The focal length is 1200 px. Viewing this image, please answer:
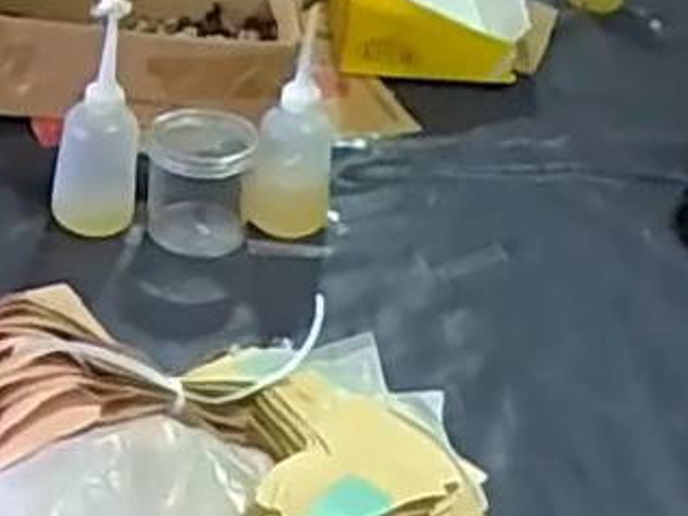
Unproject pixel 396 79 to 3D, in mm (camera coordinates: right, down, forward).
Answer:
(50, -177, 1213)

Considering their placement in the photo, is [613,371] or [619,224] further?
[619,224]

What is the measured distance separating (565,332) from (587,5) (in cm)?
62.6

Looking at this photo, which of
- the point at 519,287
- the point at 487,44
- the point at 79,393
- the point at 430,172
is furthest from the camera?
the point at 487,44

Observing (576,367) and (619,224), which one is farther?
(619,224)

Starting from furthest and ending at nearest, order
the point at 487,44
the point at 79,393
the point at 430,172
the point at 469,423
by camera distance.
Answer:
the point at 487,44
the point at 430,172
the point at 469,423
the point at 79,393

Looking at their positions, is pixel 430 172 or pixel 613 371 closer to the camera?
pixel 613 371

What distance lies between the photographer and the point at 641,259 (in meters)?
0.99

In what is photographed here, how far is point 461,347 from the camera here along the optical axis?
86.7cm

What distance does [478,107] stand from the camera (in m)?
1.22

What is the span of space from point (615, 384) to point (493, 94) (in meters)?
0.45

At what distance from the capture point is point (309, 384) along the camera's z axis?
685 millimetres

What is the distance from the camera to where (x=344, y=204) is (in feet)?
3.38

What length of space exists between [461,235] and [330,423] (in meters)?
0.38

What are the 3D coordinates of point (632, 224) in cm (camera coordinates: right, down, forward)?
(23.8, -2.7, 103.3)

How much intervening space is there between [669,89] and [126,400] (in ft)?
2.58

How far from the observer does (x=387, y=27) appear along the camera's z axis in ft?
3.85

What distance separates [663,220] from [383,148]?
24.6cm

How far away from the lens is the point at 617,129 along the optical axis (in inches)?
45.26

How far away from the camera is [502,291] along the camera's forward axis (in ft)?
3.11

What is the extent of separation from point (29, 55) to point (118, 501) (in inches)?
22.94

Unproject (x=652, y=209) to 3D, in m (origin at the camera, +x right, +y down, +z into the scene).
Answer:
(0.261, -0.041, 1.067)

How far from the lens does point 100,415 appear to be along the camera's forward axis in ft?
1.98
